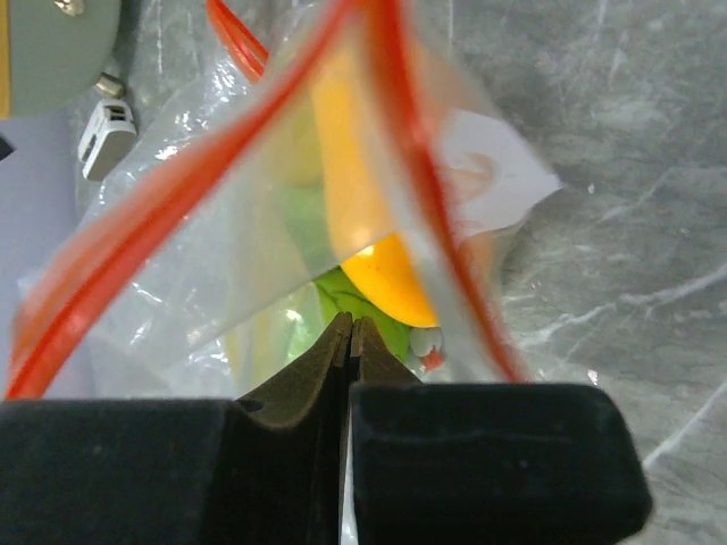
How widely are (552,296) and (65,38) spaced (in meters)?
0.43

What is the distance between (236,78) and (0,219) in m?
0.47

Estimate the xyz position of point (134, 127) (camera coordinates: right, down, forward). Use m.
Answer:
(-0.234, -0.139, 0.436)

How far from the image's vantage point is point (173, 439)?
0.03 metres

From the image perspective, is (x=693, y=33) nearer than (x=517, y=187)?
Yes

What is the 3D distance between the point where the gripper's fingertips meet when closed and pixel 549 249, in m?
0.09

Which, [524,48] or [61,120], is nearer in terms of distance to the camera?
[524,48]

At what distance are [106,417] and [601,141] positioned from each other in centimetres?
18.1

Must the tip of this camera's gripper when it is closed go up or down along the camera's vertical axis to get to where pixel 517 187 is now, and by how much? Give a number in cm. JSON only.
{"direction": "up", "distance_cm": 5.1}

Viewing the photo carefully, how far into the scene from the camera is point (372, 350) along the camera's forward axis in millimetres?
107

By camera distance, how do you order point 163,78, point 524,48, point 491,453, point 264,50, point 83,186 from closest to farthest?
point 491,453 < point 524,48 < point 264,50 < point 163,78 < point 83,186

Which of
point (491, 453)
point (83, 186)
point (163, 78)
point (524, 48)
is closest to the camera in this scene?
point (491, 453)

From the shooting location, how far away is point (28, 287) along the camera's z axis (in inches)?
23.90

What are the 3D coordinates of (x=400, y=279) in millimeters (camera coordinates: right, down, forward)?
(12, 4, 187)

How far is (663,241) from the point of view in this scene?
158 millimetres

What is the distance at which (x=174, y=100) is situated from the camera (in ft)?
1.25

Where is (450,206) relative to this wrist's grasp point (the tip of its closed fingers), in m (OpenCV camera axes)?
(0.036, -0.044, 0.040)

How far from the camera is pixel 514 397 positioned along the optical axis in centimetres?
3.4

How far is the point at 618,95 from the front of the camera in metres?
0.16

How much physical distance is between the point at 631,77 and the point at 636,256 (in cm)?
6.4

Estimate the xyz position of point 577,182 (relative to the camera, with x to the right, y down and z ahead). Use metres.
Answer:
(0.081, -0.034, 0.175)

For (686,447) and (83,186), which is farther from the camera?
(83,186)

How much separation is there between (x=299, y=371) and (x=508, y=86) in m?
0.15

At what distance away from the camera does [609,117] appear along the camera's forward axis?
0.16 metres

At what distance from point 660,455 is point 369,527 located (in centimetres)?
18.6

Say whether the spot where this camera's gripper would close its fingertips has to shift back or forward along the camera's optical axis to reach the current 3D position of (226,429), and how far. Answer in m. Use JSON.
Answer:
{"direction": "back", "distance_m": 0.116}

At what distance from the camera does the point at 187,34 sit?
1.157 ft
